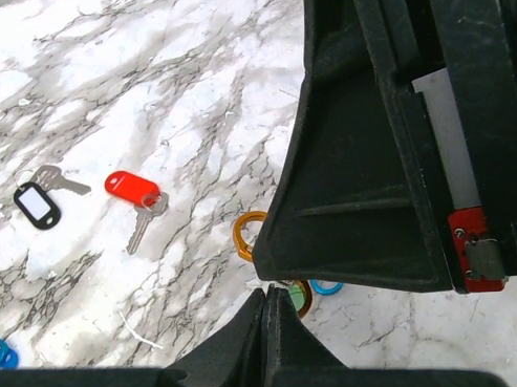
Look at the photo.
in this photo, which way does the red-tagged key have to slide to end up at the blue carabiner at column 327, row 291: right or left?
A: right
B: left
A
Is the red-tagged key less than 36 mm wide?
A: Yes
B: No
A
Picture-wise, does getting the blue carabiner to the red-tagged key require moving it down or up?
A: down
B: up
B
